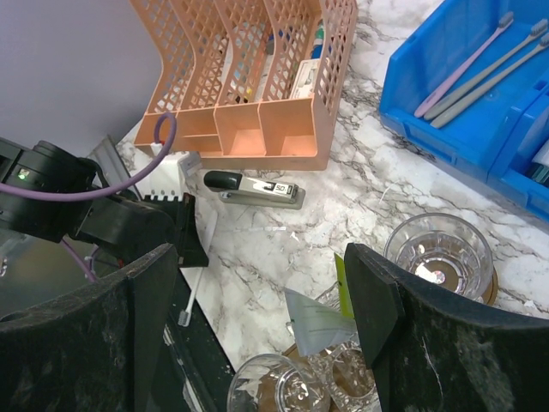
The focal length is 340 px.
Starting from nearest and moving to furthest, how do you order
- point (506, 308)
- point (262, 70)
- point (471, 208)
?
1. point (506, 308)
2. point (471, 208)
3. point (262, 70)

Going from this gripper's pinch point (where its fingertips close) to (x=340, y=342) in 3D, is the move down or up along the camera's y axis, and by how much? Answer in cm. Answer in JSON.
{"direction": "down", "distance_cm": 9.6}

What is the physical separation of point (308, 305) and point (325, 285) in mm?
171

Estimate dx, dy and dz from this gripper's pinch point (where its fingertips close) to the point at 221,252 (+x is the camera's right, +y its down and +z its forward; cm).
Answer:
(-7.7, 5.1, 37.2)

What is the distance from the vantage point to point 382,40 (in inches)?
21.29

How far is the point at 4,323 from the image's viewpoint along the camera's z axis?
0.218ft

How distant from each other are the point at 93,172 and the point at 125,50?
1.499ft

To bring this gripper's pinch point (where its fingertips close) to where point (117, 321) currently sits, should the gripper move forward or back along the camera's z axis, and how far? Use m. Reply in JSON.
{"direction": "back", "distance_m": 0.059}

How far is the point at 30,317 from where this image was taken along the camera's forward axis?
2.81 inches

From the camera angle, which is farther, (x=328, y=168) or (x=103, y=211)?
(x=328, y=168)

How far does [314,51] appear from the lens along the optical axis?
560mm

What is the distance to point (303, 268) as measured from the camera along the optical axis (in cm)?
45.3

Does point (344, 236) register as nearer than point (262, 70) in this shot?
Yes

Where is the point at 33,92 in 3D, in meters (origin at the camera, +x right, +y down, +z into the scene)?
(-0.472, -0.224, 0.648)

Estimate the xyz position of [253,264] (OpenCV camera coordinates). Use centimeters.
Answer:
(-3.3, 8.2, 48.8)

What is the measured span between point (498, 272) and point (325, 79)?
1.070ft

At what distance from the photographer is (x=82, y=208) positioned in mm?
325

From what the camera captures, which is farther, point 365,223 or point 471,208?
point 365,223

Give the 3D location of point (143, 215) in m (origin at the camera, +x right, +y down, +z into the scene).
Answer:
(-0.129, 0.007, 0.328)

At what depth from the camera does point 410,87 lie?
421 mm

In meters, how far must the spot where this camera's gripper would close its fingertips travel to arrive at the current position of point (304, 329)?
0.12

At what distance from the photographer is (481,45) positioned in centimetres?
45.1

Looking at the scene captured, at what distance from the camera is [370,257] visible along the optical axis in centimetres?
12.0

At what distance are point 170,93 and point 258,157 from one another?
0.837 ft

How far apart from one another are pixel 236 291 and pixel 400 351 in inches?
16.36

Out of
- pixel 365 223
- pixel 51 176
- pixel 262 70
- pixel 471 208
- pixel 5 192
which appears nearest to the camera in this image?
pixel 5 192

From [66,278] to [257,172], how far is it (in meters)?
0.44
